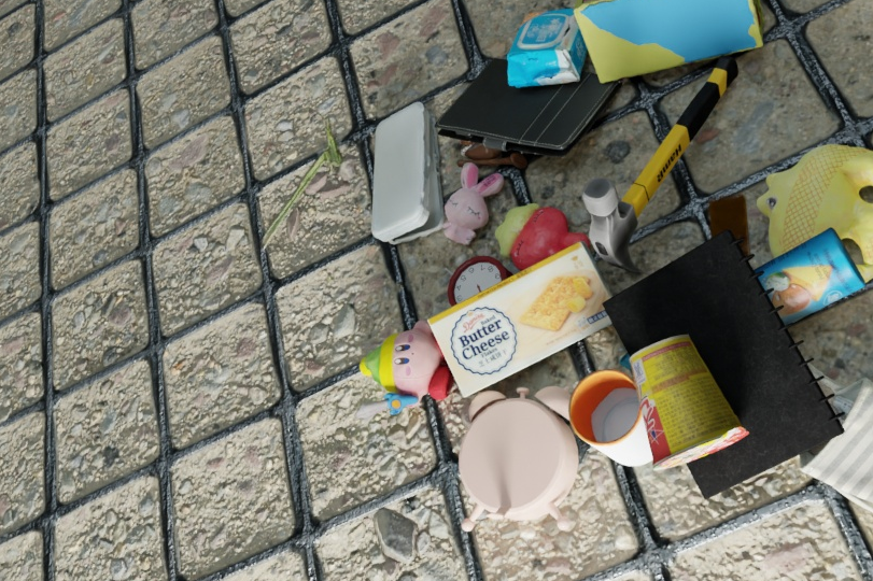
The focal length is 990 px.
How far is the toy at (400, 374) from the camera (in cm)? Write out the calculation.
Edge pixels: (361, 373), (435, 338)
Real size ≈ 10.1 cm
Size in the image = √((435 - 361)² + (373 - 338)²) = 82 px
Depth = focal length × real size / size in the image = 990 × 10.1 / 82 = 121.9 cm
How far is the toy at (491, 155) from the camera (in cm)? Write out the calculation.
Edge pixels: (462, 149), (527, 165)
Real size ≈ 9.2 cm
Size in the image = √((527 - 462)² + (165 - 149)²) = 67 px
Depth = focal length × real size / size in the image = 990 × 9.2 / 67 = 135.9 cm
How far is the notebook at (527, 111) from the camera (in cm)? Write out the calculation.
Edge pixels: (438, 132), (617, 84)
Real size ≈ 24.7 cm
Size in the image = √((617 - 438)² + (132 - 84)²) = 185 px
Depth = focal length × real size / size in the image = 990 × 24.7 / 185 = 132.2 cm
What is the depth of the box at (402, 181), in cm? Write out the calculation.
Edge pixels: (408, 105), (408, 241)
Real size ≈ 18.9 cm
Size in the image = 241 - 105 = 136 px
Depth = focal length × real size / size in the image = 990 × 18.9 / 136 = 137.6 cm
